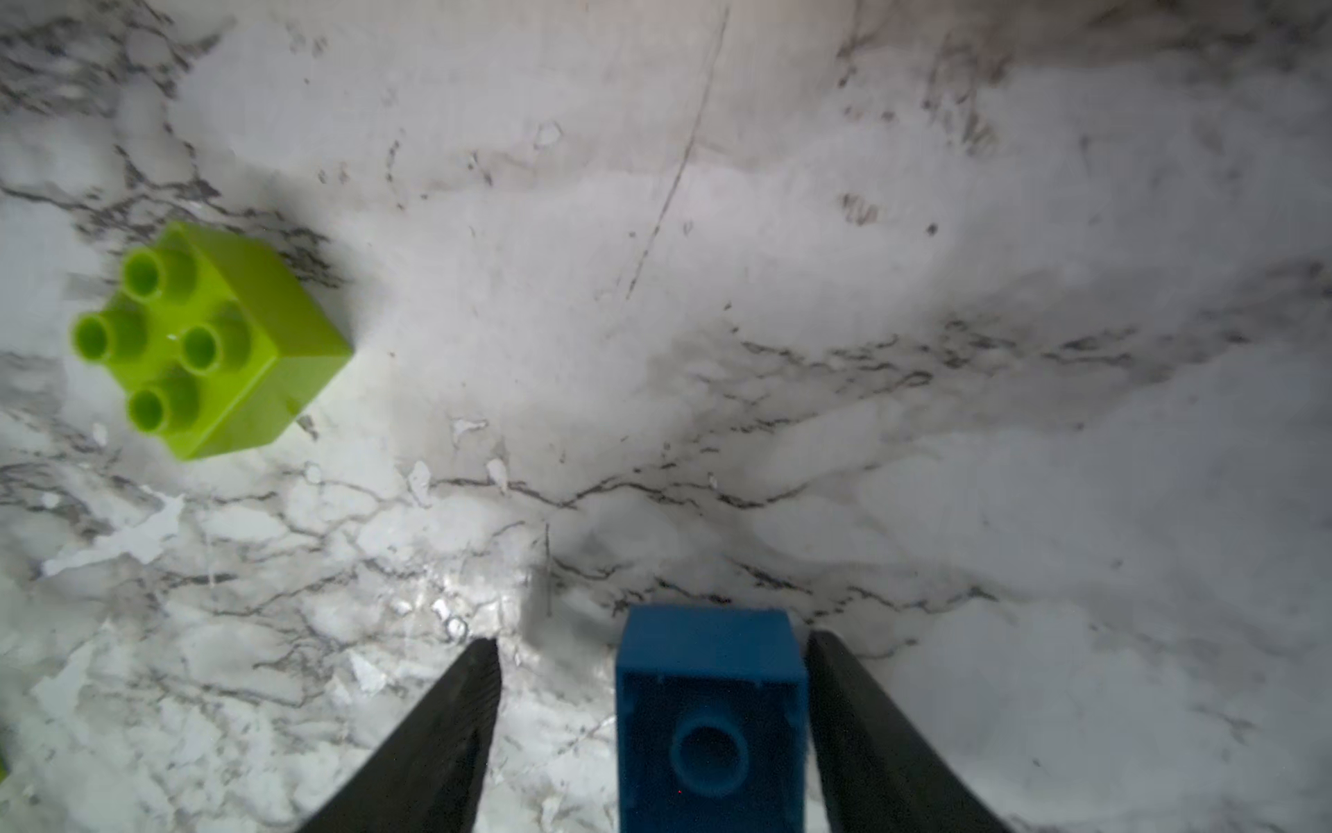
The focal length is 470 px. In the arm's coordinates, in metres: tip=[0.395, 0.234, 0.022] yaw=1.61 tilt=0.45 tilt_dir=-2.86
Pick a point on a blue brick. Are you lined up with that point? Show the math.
Blue brick: at (709, 714)
Going straight down, the gripper lands at: (651, 669)
Gap right in the picture ~ 0.012 m
Gap up in the picture ~ 0.000 m
Picture right, in the arm's axes = (cos(yaw), sin(yaw)) = (cos(1.61), sin(1.61)) = (-0.039, 0.999)
Picture up, in the arm's axes = (-sin(yaw), cos(yaw)) = (-0.999, -0.039)
Move = gap right * picture right + gap up * picture up = 0.012 * (-0.039, 0.999) + 0.000 * (-0.999, -0.039) = (0.000, 0.012) m
New position = tip + move = (0.395, 0.234) + (0.000, 0.012) = (0.395, 0.246) m
Length of the move = sqrt(0.000**2 + 0.012**2) = 0.012 m
Lined up (within 0.02 m)? 0.012 < 0.02, so yes
